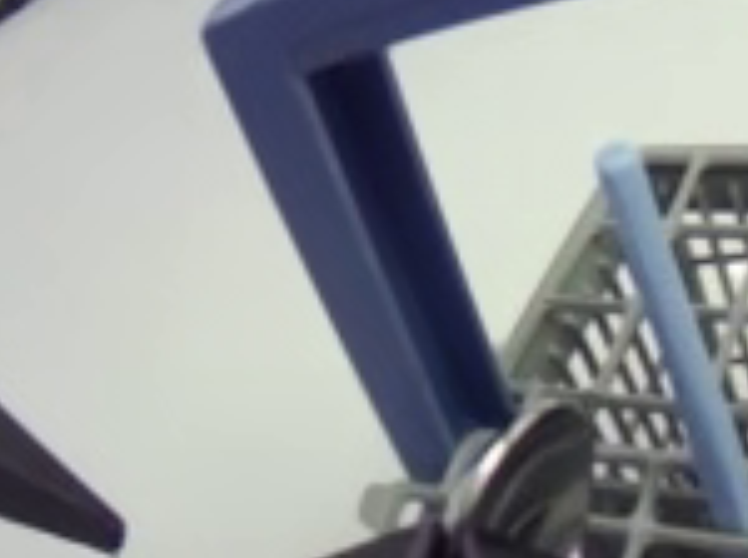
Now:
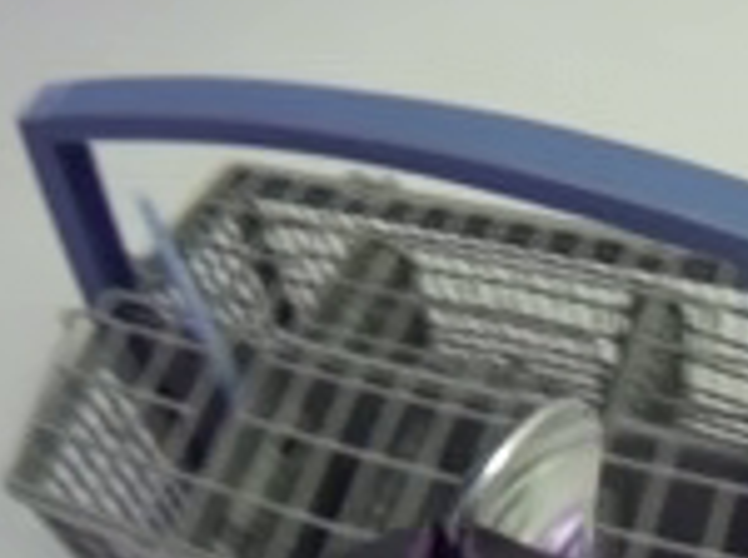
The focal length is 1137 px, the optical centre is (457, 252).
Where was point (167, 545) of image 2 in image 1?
out of view
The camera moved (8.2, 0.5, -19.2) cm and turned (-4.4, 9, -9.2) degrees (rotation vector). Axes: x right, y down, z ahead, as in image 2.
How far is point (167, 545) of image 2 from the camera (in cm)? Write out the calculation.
Same point in image 1: out of view, so can't triangulate
Estimated depth ~ 31.2 cm
